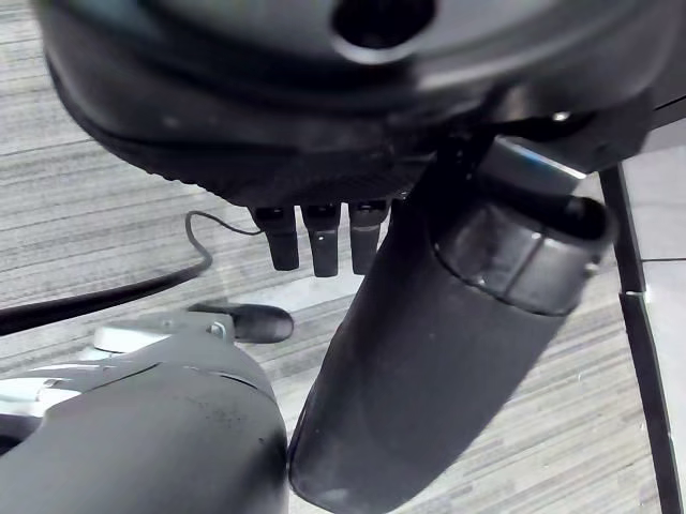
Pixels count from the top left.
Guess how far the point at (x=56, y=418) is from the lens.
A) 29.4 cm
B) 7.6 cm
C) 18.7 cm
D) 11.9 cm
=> D) 11.9 cm
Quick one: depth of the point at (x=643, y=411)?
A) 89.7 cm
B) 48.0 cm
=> A) 89.7 cm
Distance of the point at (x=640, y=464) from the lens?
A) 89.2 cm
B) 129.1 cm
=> A) 89.2 cm
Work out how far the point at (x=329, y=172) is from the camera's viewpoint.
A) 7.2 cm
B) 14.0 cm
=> A) 7.2 cm
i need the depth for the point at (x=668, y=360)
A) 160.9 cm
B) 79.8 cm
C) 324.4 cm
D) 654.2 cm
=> B) 79.8 cm
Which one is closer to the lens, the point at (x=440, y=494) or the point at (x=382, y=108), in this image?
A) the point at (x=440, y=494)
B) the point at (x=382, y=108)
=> B) the point at (x=382, y=108)
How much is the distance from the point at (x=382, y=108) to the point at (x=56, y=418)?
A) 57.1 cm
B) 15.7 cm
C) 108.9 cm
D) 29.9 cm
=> B) 15.7 cm
